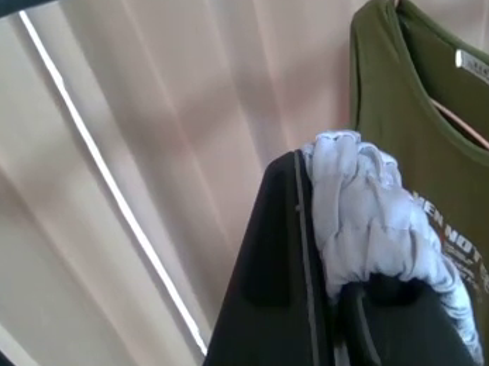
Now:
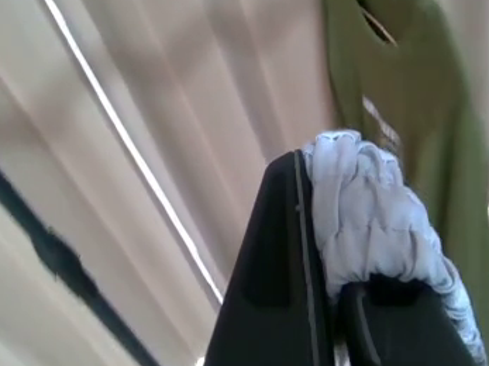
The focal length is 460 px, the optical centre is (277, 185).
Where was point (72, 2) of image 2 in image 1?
[75, 60]
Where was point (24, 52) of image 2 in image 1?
[12, 117]
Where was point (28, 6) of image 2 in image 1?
[21, 65]
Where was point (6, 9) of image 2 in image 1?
out of view
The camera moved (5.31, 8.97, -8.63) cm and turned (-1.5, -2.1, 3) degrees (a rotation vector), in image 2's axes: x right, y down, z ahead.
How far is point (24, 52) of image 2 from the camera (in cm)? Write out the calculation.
Match in image 1: (12, 117)
Lens distortion: small
Without the rotation = (12, 117) rotated by (1.5, 2.1, -3) degrees = (30, 119)
Disparity in y = 119 − 52 = 67 px
Pixels from centre = 119 − 185 = -66 px
Depth = (focal length × move down − pixels from centre × move ahead) / disparity = (460 × 8.97 − (-66) × (-8.63)) / 67 = (4126.2 − 569.58) / 67 = 3556.62 / 67 = 53.1 cm
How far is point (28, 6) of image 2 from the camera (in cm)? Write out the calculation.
Match in image 1: (21, 65)
Lens distortion: small
Without the rotation = (21, 65) rotated by (1.5, 2.1, -3) degrees = (35, 68)
Disparity in y = 68 − 6 = 62 px
Pixels from centre = 68 − 185 = -117 px
Depth = (focal length × move down − pixels from centre × move ahead) / disparity = (460 × 8.97 − (-117) × (-8.63)) / 62 = (4126.2 − 1009.71) / 62 = 3116.49 / 62 = 50.3 cm
